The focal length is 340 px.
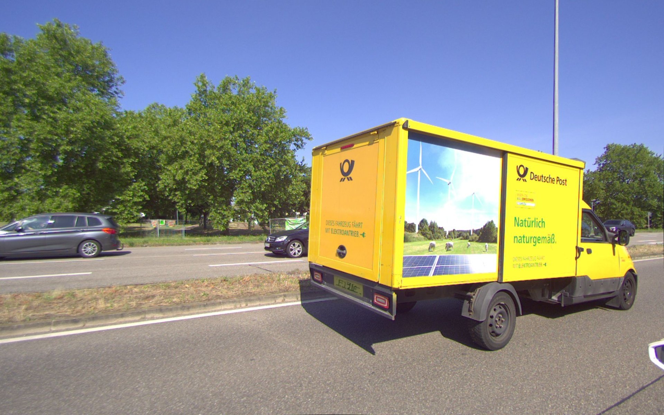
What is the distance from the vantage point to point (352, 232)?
112 inches

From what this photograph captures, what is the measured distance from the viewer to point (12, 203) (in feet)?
72.9

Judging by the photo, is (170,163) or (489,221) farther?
(170,163)

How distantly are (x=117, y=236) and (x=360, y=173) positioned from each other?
13041 millimetres

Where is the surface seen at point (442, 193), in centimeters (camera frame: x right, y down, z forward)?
(107, -16, 336)

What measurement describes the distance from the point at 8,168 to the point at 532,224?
1337 inches

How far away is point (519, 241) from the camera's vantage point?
13.1 feet

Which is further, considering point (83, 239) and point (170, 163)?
point (170, 163)

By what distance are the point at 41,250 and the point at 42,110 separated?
53.2ft

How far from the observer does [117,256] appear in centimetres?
1153

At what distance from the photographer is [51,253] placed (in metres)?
12.9

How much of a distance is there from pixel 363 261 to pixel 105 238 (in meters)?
13.0

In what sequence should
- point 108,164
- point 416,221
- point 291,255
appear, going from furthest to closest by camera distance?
point 108,164 > point 416,221 > point 291,255

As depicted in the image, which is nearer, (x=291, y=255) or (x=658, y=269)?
(x=291, y=255)

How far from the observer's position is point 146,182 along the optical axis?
30.7m

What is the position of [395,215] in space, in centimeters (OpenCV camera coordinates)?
(55, 5, 307)

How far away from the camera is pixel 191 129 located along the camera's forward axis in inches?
1065

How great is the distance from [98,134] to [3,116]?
202 inches

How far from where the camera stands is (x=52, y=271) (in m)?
8.01

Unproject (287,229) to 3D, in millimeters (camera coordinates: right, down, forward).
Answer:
(-367, 151, 2679)

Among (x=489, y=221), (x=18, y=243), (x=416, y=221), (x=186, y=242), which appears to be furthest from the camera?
(x=186, y=242)

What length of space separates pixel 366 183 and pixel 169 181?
29.8 meters

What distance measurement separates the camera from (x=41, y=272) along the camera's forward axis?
26.0 feet
